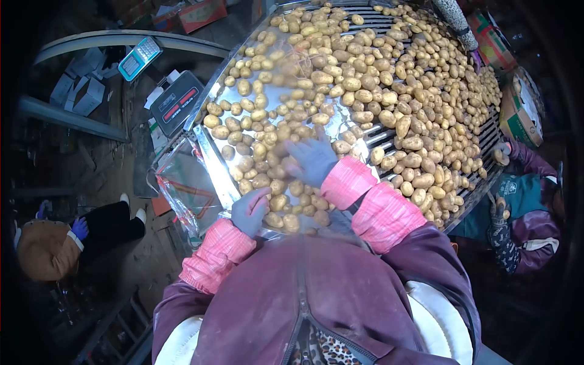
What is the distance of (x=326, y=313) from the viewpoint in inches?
5.31

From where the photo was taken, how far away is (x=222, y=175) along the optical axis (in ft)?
1.519

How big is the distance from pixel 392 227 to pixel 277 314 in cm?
23.8

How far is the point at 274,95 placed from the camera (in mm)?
515

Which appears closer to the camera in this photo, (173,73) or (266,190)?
(266,190)

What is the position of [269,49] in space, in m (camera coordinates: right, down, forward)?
(-0.076, -0.437, 0.496)

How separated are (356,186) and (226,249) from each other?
27.7 centimetres

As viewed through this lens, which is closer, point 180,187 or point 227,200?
point 227,200

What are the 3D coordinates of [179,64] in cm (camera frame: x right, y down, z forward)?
(-99.4, -104.1, 117.2)

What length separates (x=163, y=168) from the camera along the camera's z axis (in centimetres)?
49.9

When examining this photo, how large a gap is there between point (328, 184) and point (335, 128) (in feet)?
0.709

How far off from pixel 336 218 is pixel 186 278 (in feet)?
1.251

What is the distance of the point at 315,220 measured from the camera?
18.78 inches

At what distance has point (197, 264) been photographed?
312 mm

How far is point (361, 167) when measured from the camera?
0.355 meters

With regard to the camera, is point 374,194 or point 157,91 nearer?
point 374,194

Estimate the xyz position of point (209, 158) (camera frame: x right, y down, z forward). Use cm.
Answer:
(-22.2, -6.5, 46.1)

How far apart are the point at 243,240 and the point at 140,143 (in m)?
1.442

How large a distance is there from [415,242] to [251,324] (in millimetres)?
260

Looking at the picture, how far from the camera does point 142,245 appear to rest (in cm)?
118.8

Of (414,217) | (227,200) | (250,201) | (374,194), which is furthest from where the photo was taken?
(227,200)

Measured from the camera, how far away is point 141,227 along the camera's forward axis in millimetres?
1176

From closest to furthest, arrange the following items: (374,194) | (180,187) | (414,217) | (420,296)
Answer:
(420,296)
(414,217)
(374,194)
(180,187)
